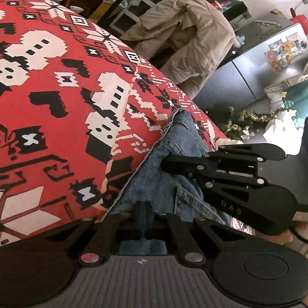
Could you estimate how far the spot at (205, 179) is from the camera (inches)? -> 6.4 in
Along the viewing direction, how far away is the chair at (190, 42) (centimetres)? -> 79.3 cm
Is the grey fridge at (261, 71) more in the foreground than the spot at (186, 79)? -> No
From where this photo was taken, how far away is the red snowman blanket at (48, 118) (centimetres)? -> 14.0 cm
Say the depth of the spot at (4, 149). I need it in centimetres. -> 10.0 cm
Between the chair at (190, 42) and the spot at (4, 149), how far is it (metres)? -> 0.965 m
